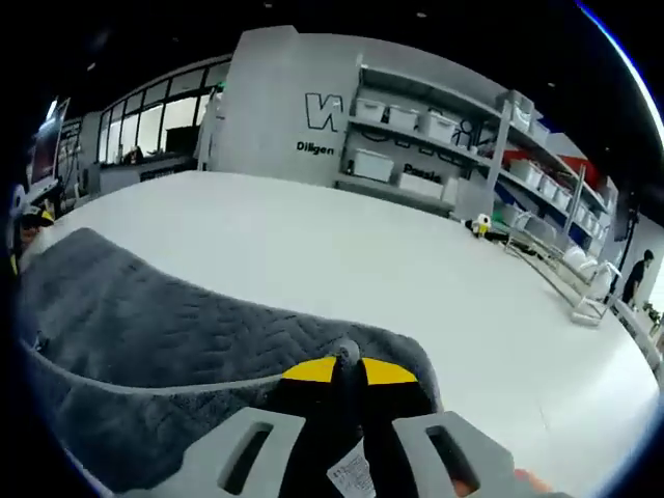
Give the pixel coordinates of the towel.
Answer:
(156,322)

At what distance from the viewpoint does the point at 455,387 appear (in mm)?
163

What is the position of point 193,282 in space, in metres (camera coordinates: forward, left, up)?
(0.213, 0.178, -0.027)

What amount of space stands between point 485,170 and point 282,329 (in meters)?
2.881

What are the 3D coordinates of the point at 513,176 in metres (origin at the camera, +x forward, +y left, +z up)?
(1.710, -1.797, 0.883)

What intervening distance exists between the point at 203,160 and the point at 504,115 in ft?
10.746

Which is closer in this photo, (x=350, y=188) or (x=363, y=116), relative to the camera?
(x=363, y=116)

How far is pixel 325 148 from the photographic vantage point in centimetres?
232.4

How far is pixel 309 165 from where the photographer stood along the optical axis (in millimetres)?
2423

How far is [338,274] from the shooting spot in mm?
304

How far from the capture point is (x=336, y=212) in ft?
1.921

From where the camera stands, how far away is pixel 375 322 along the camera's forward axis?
23.2cm

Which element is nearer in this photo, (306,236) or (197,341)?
(197,341)

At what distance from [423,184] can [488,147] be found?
116.7 cm

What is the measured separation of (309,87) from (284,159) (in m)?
0.956

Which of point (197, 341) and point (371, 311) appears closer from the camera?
point (197, 341)

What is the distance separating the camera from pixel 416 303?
27.9 centimetres

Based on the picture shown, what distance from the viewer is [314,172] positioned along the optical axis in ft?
8.079
